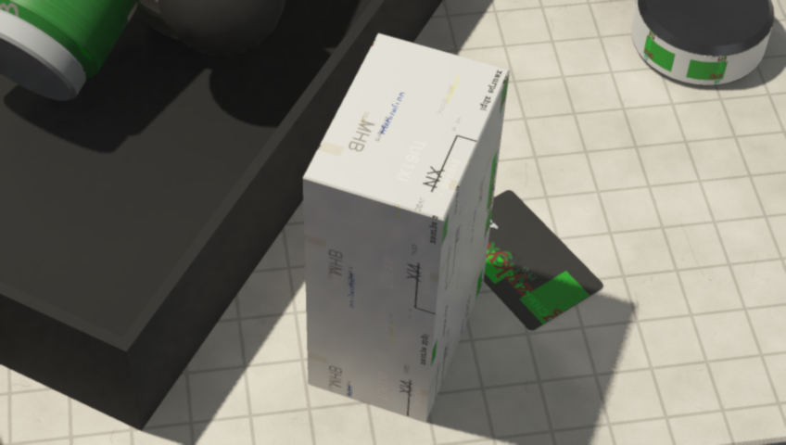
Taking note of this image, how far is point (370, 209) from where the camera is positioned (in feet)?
2.33

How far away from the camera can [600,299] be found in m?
0.88

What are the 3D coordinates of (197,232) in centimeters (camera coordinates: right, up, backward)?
(-11.1, -0.6, -90.1)

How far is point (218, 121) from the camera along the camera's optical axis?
37.53 inches

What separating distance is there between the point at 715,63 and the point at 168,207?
1.119 ft

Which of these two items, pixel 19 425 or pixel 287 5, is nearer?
pixel 19 425

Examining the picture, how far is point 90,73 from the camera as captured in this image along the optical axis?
915 mm

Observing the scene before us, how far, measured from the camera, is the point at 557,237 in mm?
909

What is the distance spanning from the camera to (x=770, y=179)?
0.94 m

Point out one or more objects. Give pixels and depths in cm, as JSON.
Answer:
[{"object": "card", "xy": [532, 265], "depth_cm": 89.7}]

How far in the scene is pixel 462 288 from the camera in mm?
819

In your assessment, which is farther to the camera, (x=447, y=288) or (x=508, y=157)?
(x=508, y=157)

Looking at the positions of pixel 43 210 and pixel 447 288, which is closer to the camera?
pixel 447 288

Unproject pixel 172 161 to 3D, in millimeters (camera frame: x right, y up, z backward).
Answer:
(-129, 36, -933)

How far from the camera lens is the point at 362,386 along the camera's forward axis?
82.6 centimetres

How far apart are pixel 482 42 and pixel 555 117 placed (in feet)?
0.25

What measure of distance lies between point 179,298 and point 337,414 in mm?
105
